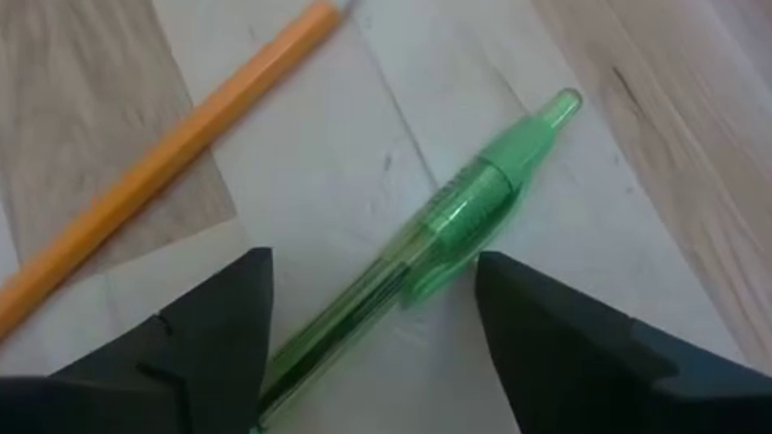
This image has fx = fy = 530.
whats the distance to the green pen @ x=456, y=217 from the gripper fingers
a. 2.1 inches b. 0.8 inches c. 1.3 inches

b

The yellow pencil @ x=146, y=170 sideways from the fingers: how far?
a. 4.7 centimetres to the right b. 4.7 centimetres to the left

b

